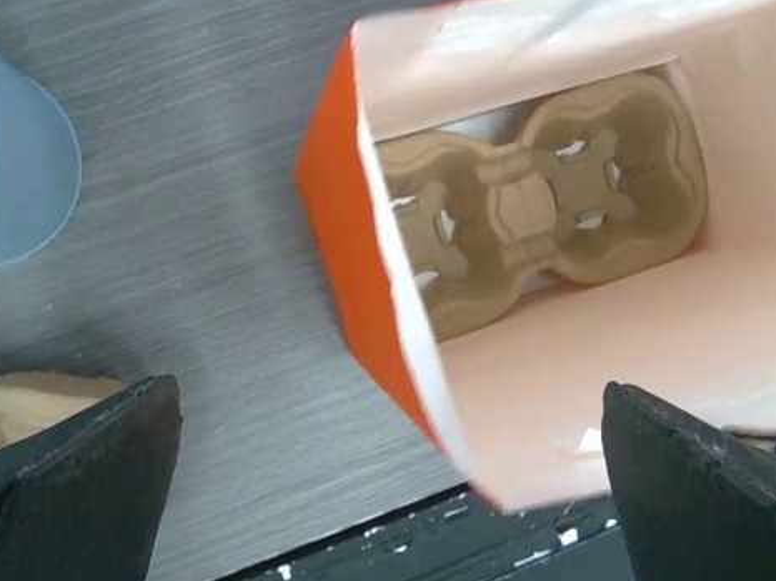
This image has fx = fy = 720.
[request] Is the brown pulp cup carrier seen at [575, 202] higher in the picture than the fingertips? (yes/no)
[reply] Yes
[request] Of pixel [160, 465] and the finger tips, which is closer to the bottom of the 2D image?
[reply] Pixel [160, 465]
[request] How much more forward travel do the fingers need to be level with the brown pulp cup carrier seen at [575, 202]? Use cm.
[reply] ~24.0 centimeters
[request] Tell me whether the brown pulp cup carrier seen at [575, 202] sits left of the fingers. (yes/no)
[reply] No
